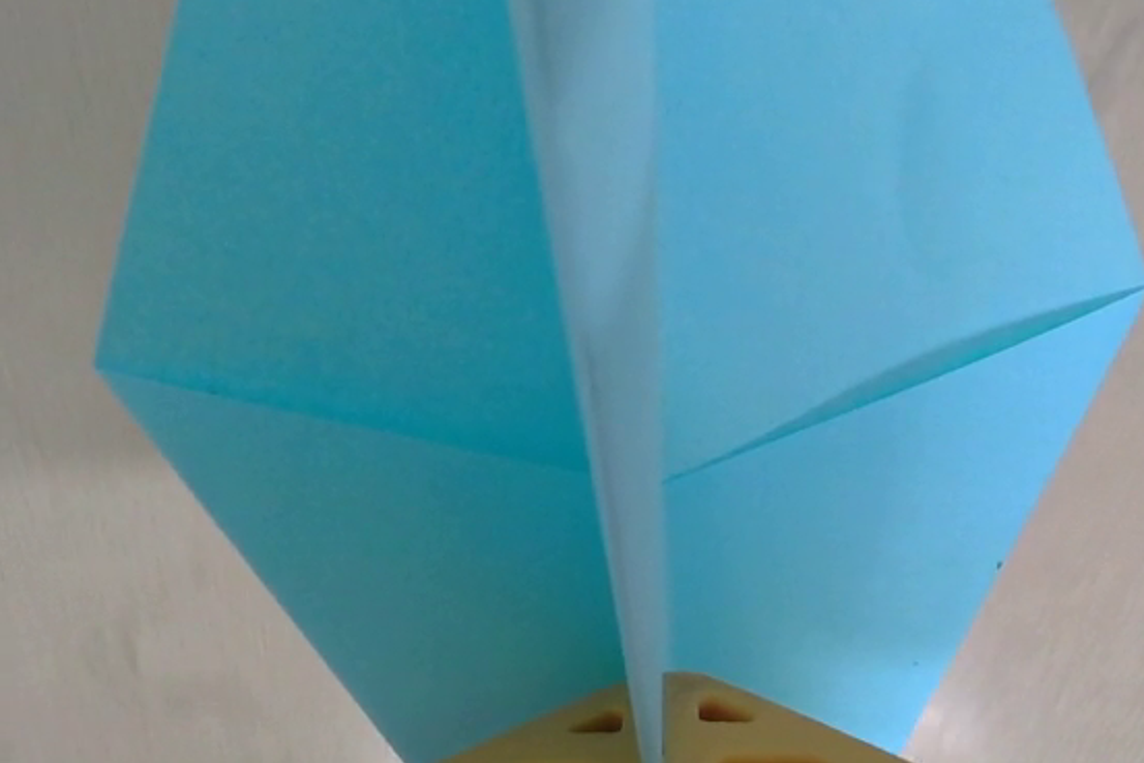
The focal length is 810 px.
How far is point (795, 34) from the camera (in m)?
0.07
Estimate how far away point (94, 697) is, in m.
0.14
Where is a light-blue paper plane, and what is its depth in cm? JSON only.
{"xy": [638, 304], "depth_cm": 7.6}
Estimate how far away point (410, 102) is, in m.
0.07
